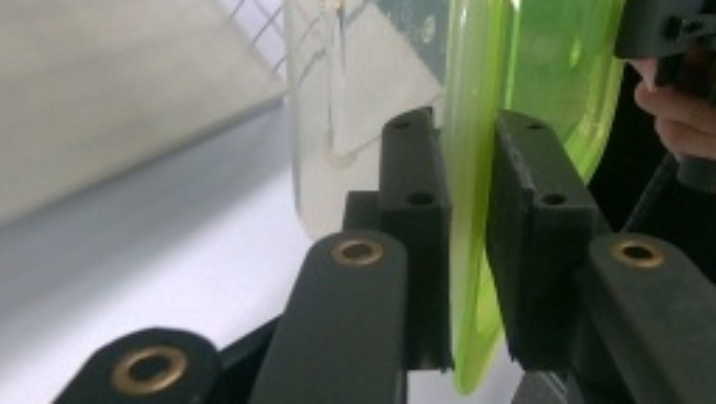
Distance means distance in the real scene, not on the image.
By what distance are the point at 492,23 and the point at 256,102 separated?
0.342m

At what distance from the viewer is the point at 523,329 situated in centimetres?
8.9

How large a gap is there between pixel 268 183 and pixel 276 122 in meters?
0.057

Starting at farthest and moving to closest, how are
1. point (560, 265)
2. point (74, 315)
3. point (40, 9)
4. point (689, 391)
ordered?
point (40, 9) → point (74, 315) → point (560, 265) → point (689, 391)

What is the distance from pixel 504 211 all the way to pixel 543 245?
0.014 meters

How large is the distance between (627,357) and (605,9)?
6.78 inches

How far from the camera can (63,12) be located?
0.368 m

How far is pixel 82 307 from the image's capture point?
0.305 m

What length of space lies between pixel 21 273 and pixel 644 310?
0.973 ft

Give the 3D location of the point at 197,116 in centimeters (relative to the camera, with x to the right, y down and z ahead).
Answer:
(-9.9, -5.4, 39.1)

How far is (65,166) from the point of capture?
32.5 cm

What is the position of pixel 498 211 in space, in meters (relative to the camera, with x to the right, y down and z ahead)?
(0.023, 0.002, 0.100)

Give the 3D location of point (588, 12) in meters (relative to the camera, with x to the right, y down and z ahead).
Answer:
(0.078, -0.064, 0.197)

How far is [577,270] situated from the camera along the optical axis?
8.3 cm

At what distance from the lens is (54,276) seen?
0.999 ft

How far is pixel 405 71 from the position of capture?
0.168m

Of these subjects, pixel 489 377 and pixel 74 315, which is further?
pixel 489 377

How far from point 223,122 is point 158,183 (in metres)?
0.067

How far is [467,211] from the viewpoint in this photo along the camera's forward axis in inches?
4.34

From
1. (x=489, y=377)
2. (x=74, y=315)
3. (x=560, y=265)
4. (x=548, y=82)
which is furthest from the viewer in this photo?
(x=489, y=377)

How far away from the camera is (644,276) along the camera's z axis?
71mm

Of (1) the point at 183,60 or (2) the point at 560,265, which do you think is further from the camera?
(1) the point at 183,60

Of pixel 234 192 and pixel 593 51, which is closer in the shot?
pixel 593 51
